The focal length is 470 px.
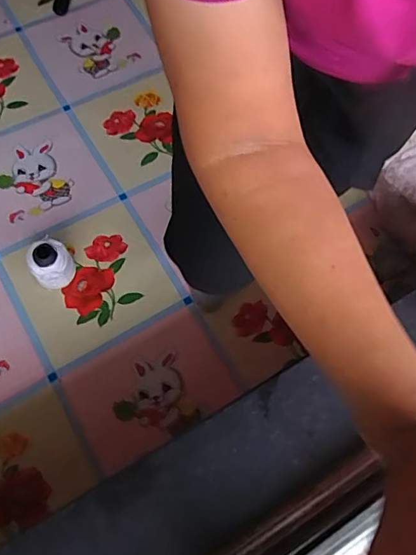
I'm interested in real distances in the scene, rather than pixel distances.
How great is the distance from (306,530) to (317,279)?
1.124 feet

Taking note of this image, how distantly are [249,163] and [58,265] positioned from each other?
0.62 metres

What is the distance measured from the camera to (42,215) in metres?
0.98

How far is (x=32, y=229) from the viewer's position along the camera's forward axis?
963 mm

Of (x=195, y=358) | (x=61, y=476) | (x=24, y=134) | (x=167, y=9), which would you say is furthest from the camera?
(x=24, y=134)

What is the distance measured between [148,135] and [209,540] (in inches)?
31.37

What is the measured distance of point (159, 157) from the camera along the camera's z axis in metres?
1.02

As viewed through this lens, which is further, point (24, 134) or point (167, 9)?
point (24, 134)

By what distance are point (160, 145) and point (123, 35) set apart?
302 millimetres

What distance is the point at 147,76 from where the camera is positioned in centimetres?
106.8

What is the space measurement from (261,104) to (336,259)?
111mm

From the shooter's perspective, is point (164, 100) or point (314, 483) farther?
point (164, 100)

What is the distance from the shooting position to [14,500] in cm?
77.5

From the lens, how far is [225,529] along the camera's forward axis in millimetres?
529

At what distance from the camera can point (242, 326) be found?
912 millimetres

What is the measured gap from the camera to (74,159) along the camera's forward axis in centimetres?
101.7

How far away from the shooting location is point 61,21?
1.08m

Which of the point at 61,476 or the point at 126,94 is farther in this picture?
the point at 126,94

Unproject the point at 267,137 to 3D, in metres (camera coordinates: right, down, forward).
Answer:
(0.040, -0.095, 0.315)

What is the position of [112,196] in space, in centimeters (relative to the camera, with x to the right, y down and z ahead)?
(-20.0, -17.2, 99.3)

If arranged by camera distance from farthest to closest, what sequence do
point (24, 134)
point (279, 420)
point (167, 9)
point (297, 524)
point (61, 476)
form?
point (24, 134) > point (61, 476) > point (279, 420) > point (297, 524) > point (167, 9)

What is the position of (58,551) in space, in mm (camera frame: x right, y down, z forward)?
(-156, 284, 511)

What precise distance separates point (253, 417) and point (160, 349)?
34.7 cm
